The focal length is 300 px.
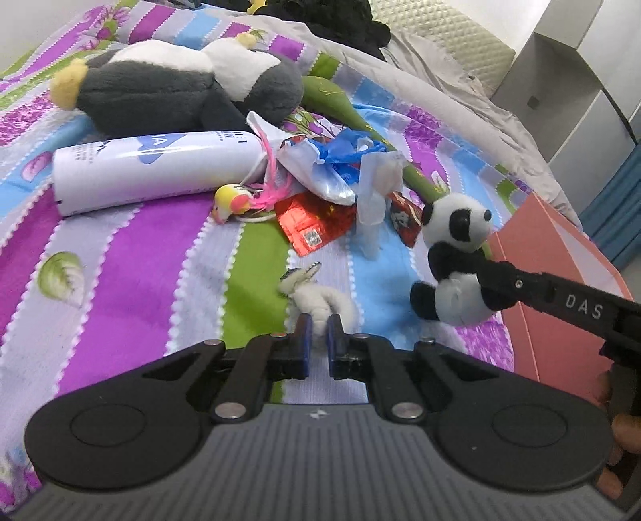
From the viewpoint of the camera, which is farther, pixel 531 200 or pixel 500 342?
pixel 531 200

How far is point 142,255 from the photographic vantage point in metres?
0.195

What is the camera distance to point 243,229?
0.862 ft

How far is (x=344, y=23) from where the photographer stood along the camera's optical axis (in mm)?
734

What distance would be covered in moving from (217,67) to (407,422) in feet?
1.185

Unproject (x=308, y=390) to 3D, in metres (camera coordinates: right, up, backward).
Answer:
(-0.007, -0.091, -0.182)

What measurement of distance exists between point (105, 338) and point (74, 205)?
0.380 ft

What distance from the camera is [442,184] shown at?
0.473m

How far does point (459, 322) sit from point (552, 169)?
205.7 cm

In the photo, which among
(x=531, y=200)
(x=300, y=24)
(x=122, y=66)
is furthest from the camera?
(x=300, y=24)

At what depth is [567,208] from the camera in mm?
718

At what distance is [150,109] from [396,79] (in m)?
0.524

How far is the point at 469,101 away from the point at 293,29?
25.77 inches

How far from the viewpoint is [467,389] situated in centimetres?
6.3

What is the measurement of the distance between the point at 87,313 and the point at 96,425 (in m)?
0.151

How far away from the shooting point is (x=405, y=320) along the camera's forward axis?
25.0 centimetres

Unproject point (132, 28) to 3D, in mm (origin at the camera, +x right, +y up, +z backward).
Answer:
(-414, 494, -422)

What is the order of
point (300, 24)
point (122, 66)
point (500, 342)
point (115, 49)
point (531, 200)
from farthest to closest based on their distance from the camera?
1. point (300, 24)
2. point (115, 49)
3. point (531, 200)
4. point (500, 342)
5. point (122, 66)

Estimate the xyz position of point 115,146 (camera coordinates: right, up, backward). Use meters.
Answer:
(-0.168, 0.086, -0.194)

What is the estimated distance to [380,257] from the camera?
30.1 centimetres

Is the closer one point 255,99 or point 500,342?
point 500,342

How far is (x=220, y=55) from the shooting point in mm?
283

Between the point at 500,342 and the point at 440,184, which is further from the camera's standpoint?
the point at 440,184
